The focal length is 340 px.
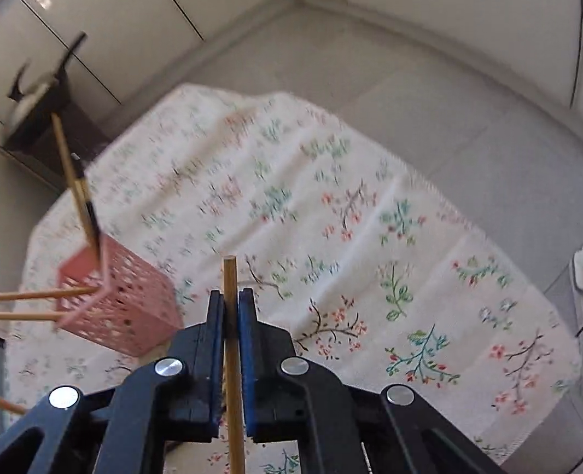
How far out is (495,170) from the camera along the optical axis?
20.96 inches

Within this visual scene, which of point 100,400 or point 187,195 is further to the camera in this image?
point 187,195

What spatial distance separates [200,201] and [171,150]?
0.392 ft

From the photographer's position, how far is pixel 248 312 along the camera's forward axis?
0.102 m

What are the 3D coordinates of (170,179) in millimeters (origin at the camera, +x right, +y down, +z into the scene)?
(-154, -74, 410)

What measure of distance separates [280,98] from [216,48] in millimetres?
940

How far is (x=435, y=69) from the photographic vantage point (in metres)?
0.699

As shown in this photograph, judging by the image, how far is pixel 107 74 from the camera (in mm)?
989

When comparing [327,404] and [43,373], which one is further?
[43,373]

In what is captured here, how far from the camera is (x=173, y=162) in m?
0.422

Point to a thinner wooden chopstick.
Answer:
(236,405)

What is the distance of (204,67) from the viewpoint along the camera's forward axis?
45.34 inches

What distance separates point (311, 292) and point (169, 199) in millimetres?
232

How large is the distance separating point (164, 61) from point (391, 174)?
112.7 cm

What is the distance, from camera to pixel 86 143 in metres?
0.900

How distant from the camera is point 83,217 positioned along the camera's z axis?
0.245 metres

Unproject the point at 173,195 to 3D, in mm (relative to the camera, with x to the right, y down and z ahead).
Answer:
(-147, -52, 401)

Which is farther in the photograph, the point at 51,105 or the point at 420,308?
the point at 51,105
